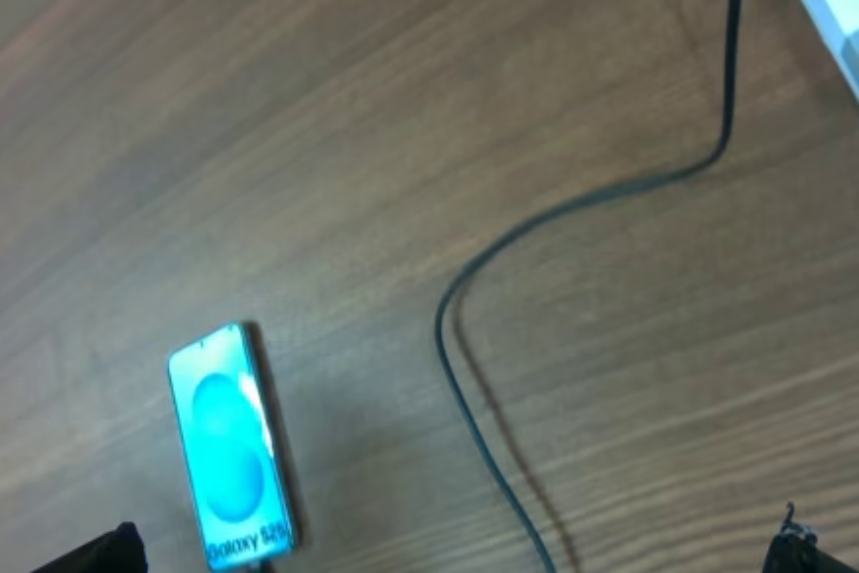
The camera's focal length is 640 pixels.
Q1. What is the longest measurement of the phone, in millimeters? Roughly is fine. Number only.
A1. 144

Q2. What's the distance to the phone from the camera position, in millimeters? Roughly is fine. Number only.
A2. 405

